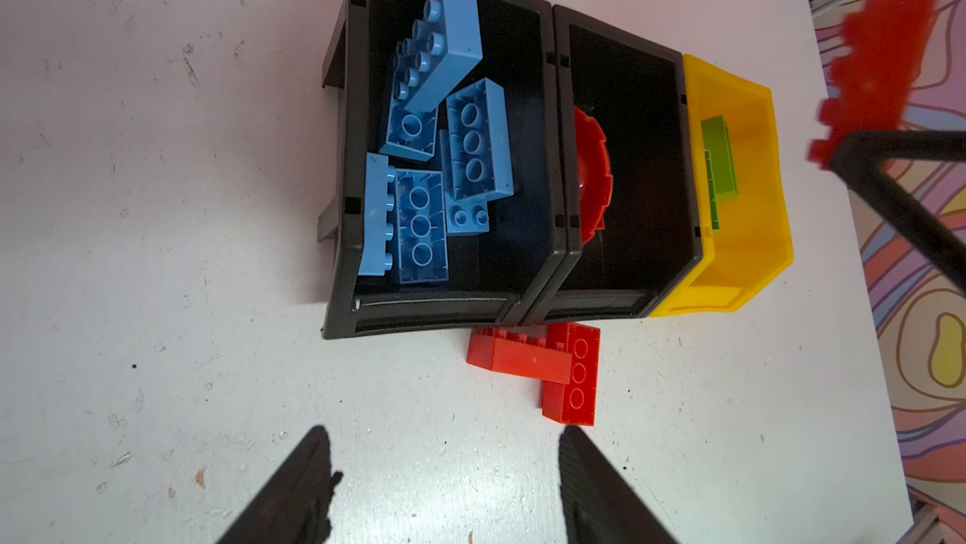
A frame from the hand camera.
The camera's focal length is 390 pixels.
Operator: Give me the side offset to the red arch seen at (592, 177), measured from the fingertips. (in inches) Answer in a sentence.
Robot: I need to move sideways to line up with the red arch seen at (592, 177), and the move is 3.9 in to the right.
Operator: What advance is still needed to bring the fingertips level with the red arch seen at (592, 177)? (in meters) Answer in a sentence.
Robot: The remaining forward travel before the fingers are even with the red arch seen at (592, 177) is 0.181 m.
